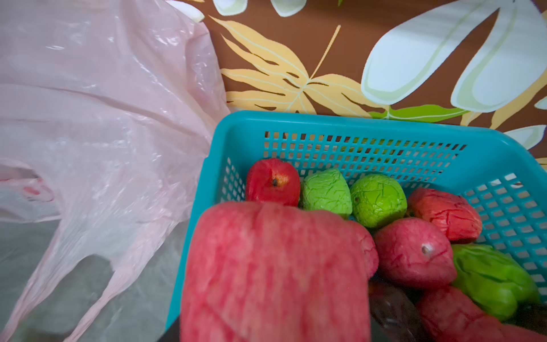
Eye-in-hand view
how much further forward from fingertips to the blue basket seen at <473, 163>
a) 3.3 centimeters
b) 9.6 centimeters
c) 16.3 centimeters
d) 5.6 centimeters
c

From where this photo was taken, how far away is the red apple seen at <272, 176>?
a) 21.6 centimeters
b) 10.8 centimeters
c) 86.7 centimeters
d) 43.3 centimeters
a

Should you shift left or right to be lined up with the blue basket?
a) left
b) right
b

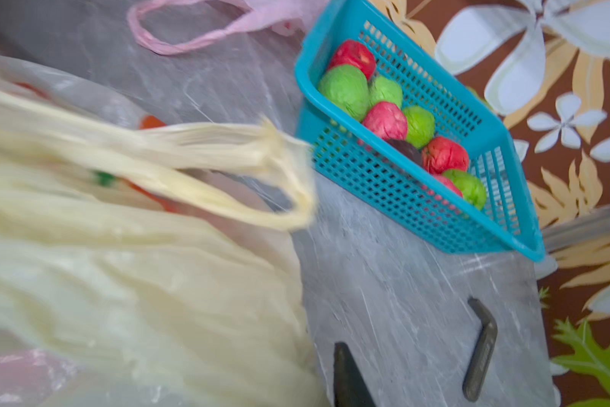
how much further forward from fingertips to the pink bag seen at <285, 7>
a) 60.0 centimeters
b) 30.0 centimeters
b

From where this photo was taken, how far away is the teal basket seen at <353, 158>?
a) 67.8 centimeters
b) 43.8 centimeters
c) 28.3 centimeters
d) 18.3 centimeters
c

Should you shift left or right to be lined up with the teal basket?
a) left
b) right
b

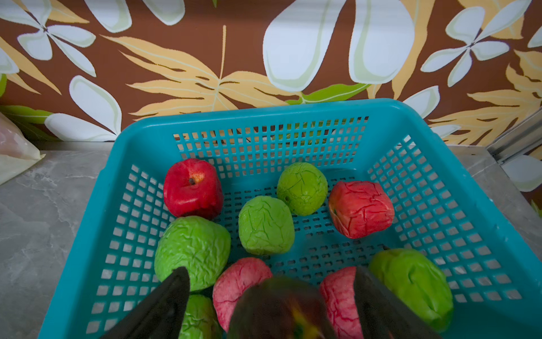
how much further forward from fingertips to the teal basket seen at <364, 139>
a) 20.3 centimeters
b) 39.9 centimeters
a

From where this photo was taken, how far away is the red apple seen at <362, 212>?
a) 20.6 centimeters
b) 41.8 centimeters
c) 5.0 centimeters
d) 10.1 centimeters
a

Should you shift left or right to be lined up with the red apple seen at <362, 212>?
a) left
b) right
b

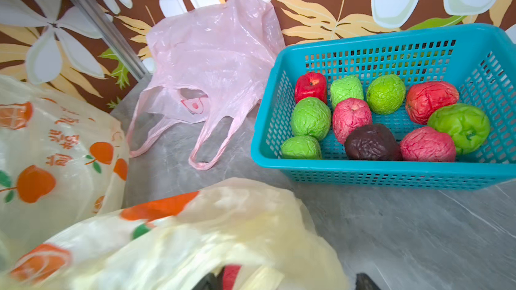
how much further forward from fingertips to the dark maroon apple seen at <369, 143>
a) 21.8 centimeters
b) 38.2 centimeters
a

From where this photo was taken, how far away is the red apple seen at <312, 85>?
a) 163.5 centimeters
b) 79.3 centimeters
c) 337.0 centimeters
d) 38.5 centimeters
d

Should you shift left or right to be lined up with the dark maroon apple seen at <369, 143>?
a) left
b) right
b

